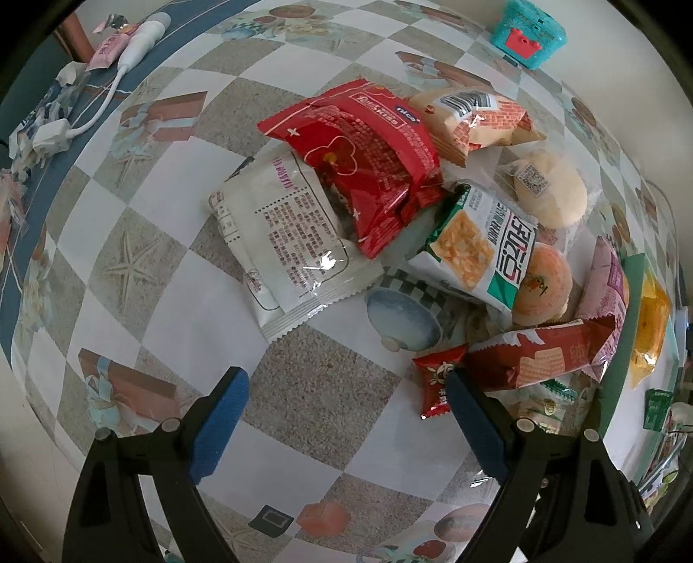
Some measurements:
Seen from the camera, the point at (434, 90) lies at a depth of 11.3cm.
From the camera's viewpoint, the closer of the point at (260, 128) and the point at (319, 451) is the point at (260, 128).
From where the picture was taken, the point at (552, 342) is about 9.4cm away.
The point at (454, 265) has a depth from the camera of 11.2cm.
